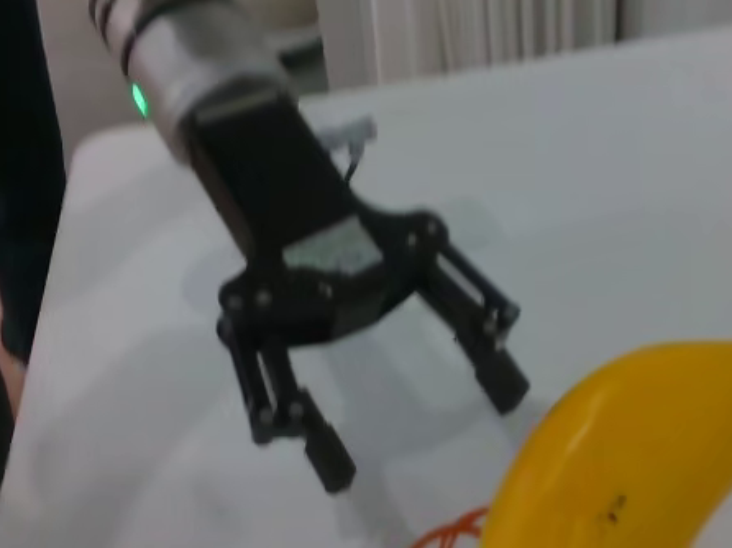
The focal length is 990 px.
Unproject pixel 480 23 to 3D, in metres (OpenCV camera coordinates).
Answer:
(0.194, -0.427, 1.716)

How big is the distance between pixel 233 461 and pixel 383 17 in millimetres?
1379

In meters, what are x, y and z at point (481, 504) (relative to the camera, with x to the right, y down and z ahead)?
(0.046, 0.092, 0.399)

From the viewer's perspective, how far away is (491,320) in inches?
13.09

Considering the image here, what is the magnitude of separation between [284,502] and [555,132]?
0.322m

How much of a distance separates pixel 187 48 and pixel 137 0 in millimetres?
33

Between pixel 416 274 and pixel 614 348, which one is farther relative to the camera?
pixel 614 348

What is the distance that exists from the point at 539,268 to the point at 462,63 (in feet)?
4.240

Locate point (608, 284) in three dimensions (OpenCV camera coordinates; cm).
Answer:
(12.1, 0.5, 50.2)

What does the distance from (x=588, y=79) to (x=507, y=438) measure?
13.20 inches

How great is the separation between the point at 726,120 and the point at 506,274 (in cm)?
19.7

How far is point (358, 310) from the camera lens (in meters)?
0.324

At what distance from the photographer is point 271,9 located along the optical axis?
7.243ft

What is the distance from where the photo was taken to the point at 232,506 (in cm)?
41.4

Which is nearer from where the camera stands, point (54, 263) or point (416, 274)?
point (416, 274)

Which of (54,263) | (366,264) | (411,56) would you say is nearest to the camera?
(366,264)

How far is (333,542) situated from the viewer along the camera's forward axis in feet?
1.289

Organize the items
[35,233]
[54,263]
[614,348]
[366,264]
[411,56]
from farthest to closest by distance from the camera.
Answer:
[411,56]
[35,233]
[54,263]
[614,348]
[366,264]

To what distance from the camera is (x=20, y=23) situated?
115.1 cm

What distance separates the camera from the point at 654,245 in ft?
1.717

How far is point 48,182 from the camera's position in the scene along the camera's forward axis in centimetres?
127.4

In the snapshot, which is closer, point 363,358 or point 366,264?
point 366,264

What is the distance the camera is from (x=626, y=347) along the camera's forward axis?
465mm
